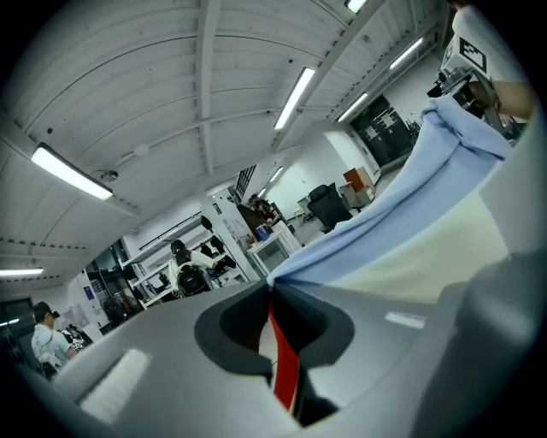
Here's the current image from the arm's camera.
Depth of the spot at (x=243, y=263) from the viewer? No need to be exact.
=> Around 2.8 m.
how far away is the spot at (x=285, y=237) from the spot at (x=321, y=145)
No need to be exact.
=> Around 3.1 m.
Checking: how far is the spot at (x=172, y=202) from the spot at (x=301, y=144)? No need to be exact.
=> Around 4.4 m.
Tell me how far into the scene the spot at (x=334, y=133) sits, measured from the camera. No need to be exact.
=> Around 3.6 m.
